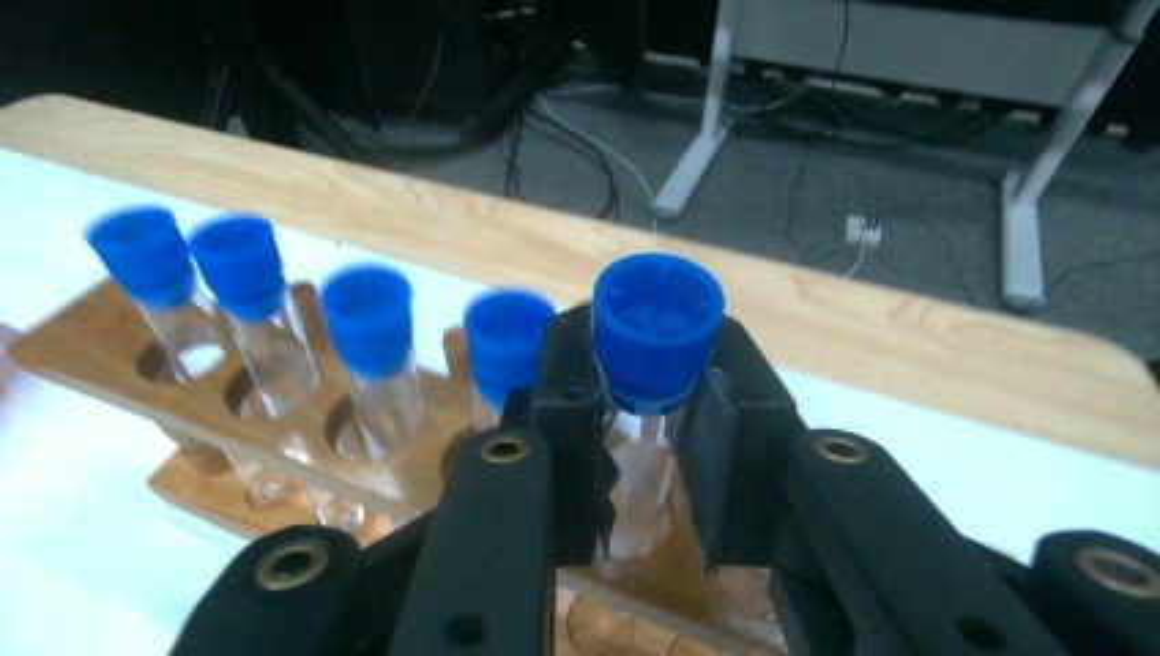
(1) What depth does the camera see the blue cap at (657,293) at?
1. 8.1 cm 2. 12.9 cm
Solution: 1.
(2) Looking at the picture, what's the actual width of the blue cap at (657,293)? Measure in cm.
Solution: 1.5 cm
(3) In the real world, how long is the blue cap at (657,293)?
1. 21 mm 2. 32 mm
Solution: 1.
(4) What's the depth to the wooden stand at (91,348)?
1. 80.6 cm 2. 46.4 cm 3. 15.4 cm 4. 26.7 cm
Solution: 3.
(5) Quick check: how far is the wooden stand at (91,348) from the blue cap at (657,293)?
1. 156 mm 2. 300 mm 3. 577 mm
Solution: 1.
